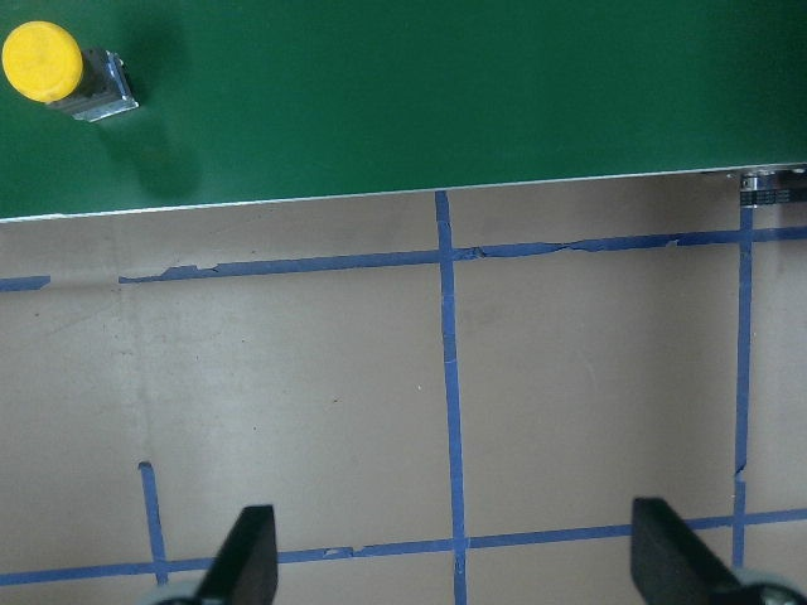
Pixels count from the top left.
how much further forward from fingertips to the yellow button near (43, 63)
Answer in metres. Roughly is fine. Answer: Approximately 0.15 m.
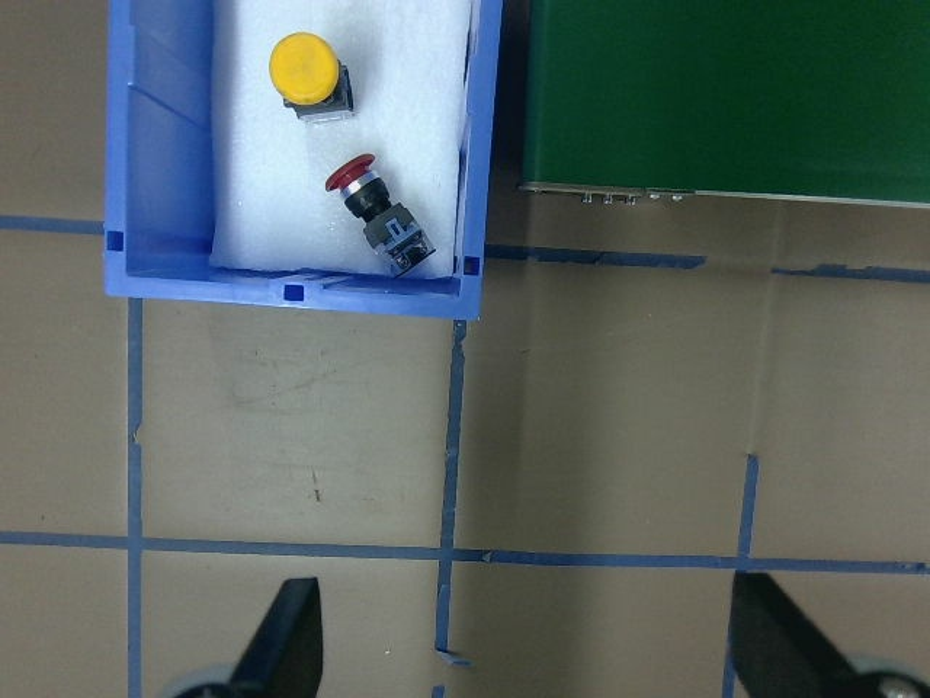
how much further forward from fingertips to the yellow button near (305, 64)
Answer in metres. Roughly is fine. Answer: Approximately 0.24 m.
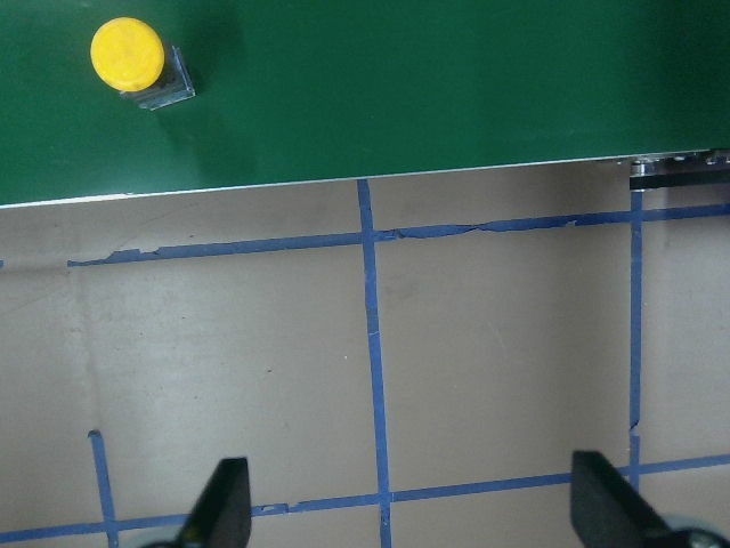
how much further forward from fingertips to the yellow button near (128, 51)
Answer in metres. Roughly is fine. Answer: Approximately 0.17 m.
